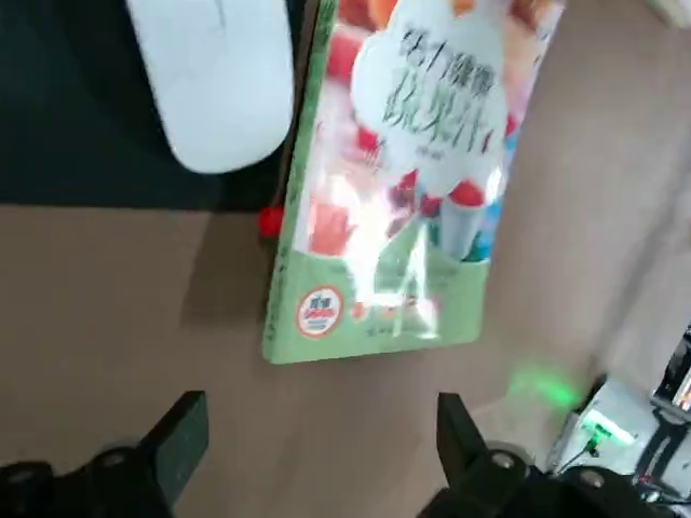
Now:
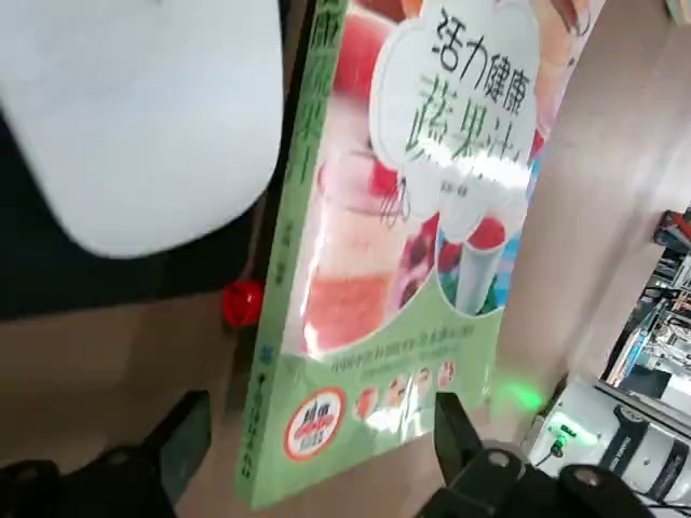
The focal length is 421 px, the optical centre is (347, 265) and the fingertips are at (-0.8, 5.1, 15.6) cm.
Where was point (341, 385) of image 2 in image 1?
[340, 287]
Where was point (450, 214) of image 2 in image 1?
[427, 172]
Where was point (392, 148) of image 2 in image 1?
[371, 117]
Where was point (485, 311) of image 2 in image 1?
[470, 260]
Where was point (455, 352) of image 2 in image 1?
[441, 288]
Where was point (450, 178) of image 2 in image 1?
[424, 144]
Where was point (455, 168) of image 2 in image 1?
[428, 137]
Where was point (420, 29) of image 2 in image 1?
[389, 38]
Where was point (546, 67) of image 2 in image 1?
[512, 64]
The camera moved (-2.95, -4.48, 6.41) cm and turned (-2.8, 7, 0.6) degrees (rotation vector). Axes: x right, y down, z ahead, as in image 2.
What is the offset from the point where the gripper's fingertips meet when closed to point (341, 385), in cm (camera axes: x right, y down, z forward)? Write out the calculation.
Match in image 1: (340, 287)
Lens distortion: small
Without the rotation = (340, 287) rotated by (2.8, -7, -0.6) degrees = (288, 267)
Disparity in y = 267 - 385 = -118 px
Pixels from centre = 267 - 265 = 2 px
Depth = (focal length · move down - pixels from centre · move ahead) / disparity = (421 · (-4.48) - 2 · 6.41) / (-118) = (-1886.08 - 12.82) / (-118) = -1898.9 / (-118) = 16.1 cm
Right of the camera = (x - centre x) · depth / focal length = (341 - 347) · 16.1 / 421 = -0.2 cm
Down from the camera = (y - centre y) · depth / focal length = (385 - 265) · 16.1 / 421 = 4.6 cm
From the fingertips = (right, down, depth) - fingertips = (-0.2, 4.6, 16.1) - (-0.8, 5.1, 15.6) = (0.6, -0.5, 0.5) cm
Between the fingers? maybe
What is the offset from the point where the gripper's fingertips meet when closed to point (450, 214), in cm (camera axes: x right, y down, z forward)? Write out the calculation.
Match in image 1: (427, 172)
Lens distortion: small
Without the rotation = (427, 172) rotated by (2.8, -7, -0.6) degrees = (374, 151)
Disparity in x = 374 - 450 = -76 px
Pixels from centre = 374 - 347 = 27 px
Depth = (focal length · move right - pixels from centre · move ahead) / disparity = (421 · (-2.95) - 27 · 6.41) / (-76) = (-1241.95 - 173.07) / (-76) = -1415.02 / (-76) = 18.6 cm
Right of the camera = (x - centre x) · depth / focal length = (450 - 347) · 18.6 / 421 = 4.6 cm
Down from the camera = (y - centre y) · depth / focal length = (214 - 265) · 18.6 / 421 = -2.3 cm
From the fingertips = (right, down, depth) - fingertips = (4.6, -2.3, 18.6) - (-0.8, 5.1, 15.6) = (5.4, -7.4, 3.0) cm
Between the fingers? no
